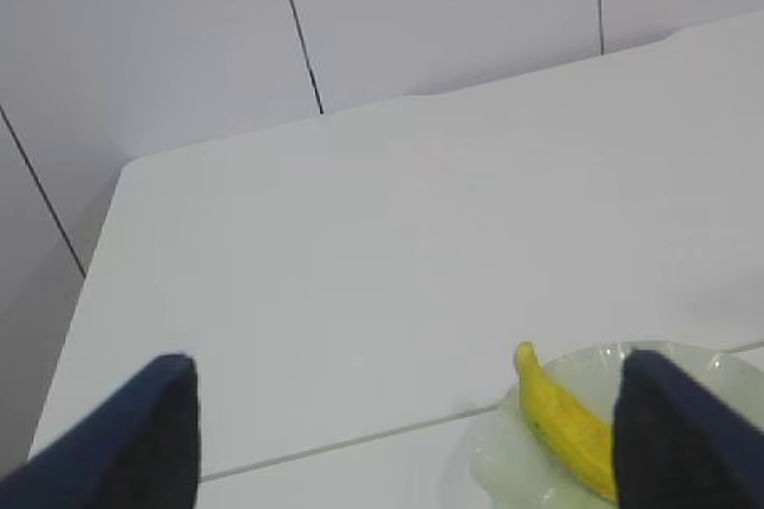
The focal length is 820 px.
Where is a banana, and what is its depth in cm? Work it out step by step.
Location: (565, 426)
Opposite edges: (546, 444), (584, 407)
Apparent span = √((584 - 546)² + (444 - 407)²) = 53 px
Physical span ≈ 3.6 cm
Depth = focal length · physical span / apparent span = 820 · 3.6 / 53 = 55.7 cm
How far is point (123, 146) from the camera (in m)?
1.155
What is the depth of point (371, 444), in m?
0.633
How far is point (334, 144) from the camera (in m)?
1.077
